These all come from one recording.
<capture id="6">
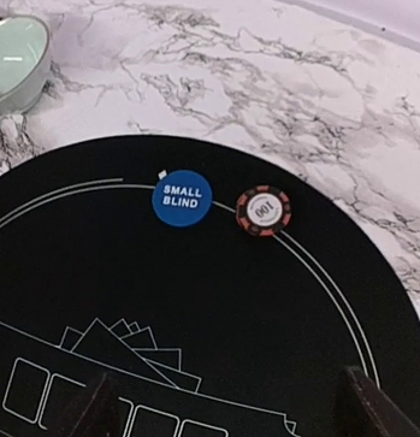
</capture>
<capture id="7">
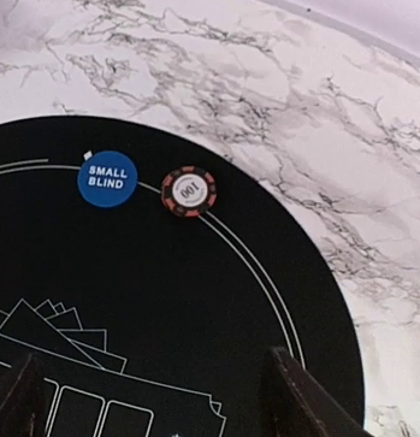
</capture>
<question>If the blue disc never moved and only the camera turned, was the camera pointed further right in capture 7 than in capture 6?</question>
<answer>Yes</answer>
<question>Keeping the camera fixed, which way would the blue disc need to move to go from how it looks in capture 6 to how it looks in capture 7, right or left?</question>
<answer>Left</answer>
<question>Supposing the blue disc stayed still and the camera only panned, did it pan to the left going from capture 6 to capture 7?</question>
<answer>No</answer>
